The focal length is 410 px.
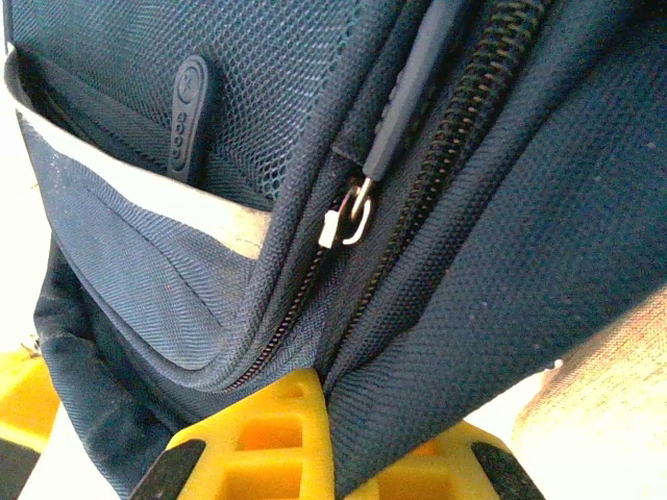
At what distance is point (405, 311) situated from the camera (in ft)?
0.23

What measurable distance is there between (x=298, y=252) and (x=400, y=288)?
2.4 cm

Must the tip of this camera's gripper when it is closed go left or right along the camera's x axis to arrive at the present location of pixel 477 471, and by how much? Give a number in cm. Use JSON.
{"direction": "right", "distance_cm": 1.9}

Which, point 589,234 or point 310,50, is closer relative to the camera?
point 589,234

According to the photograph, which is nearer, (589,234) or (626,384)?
(589,234)

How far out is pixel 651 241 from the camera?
0.05m

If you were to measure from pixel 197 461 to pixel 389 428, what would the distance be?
0.03m

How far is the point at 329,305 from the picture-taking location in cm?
8.8

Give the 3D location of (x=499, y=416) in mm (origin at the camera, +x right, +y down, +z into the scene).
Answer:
(77, 76, 184)

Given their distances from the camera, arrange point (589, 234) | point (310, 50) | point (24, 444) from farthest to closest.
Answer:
point (24, 444) > point (310, 50) > point (589, 234)

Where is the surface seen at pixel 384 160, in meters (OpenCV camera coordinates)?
(0.009, -0.015, 0.070)

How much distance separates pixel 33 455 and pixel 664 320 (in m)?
0.25

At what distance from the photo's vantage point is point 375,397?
6.4 cm

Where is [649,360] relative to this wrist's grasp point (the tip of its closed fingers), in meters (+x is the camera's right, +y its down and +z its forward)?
(0.094, -0.001, 0.027)

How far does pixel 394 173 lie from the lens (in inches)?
2.83

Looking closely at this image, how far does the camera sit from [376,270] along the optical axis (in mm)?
73

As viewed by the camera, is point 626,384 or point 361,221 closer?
point 361,221

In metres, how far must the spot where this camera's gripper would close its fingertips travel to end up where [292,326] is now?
0.02

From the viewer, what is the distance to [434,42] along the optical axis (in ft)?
0.20

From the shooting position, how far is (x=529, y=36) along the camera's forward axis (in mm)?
55

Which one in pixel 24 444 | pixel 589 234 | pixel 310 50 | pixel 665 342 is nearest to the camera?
pixel 589 234

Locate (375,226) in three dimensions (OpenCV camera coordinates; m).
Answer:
(0.008, -0.004, 0.075)

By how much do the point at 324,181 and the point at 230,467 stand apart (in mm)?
49

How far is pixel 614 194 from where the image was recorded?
0.05m

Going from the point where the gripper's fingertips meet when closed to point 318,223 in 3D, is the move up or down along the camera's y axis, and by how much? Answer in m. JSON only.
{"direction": "up", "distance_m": 0.039}

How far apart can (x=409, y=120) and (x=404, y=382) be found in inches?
1.63

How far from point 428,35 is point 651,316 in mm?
110
